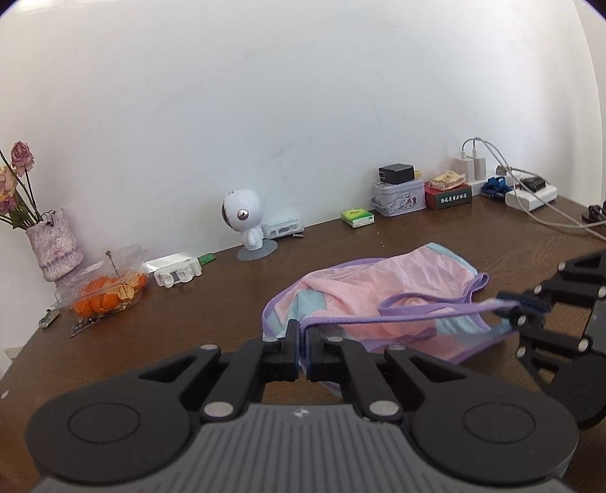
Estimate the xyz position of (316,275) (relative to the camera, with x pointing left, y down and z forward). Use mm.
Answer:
(-18, 24, 386)

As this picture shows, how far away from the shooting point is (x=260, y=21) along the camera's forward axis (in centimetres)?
43.7

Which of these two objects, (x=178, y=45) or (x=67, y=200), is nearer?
(x=178, y=45)

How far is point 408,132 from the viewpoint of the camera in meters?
0.572

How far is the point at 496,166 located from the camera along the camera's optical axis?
2.005 ft

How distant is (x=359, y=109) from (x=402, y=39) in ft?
0.718

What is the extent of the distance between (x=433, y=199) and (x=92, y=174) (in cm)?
77.9

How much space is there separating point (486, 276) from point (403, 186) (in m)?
0.294

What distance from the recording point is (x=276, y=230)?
1.923ft

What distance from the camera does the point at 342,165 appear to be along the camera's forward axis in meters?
0.590

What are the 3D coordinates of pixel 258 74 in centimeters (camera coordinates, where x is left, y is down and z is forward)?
(9.3, -37.6, 49.0)

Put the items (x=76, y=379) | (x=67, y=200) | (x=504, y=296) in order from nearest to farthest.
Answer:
(x=504, y=296) → (x=76, y=379) → (x=67, y=200)

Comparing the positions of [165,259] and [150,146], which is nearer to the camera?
[150,146]

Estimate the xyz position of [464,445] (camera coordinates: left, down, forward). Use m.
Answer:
(-0.033, 0.038, 0.042)

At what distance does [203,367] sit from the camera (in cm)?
7.8

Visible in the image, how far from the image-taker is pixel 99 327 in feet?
1.433

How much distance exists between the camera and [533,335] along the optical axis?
0.451ft

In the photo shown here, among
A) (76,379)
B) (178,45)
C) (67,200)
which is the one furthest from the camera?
(67,200)

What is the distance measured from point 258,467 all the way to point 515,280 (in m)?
0.379

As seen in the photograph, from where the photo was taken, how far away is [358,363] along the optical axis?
0.273ft

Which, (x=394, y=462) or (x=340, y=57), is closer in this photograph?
(x=394, y=462)

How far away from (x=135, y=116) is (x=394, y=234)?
0.598m

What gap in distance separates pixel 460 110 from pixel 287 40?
1.449 feet
